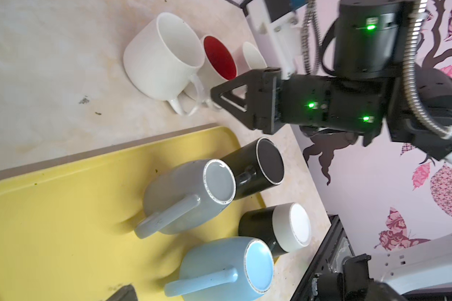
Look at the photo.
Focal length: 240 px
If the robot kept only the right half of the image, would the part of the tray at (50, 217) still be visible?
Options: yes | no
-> no
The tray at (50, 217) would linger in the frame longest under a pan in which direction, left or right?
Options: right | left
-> left
